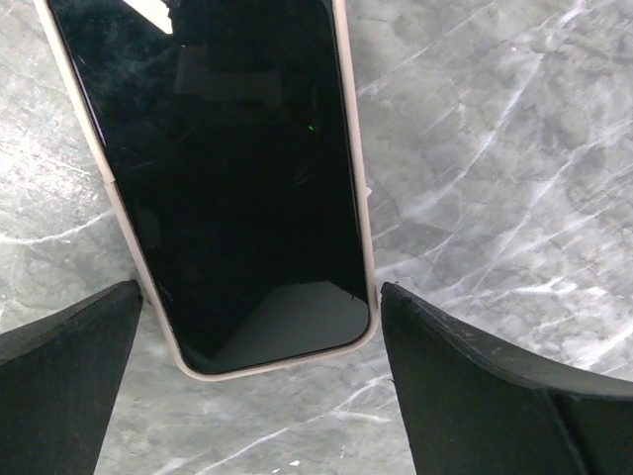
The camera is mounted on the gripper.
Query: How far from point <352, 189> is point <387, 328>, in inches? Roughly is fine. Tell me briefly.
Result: roughly 2 in
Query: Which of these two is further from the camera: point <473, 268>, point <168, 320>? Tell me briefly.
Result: That's point <473, 268>.
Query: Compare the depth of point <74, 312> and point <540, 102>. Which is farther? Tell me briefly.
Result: Point <540, 102>, it's more distant.
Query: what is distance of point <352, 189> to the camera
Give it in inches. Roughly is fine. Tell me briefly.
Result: The depth is 5 in.
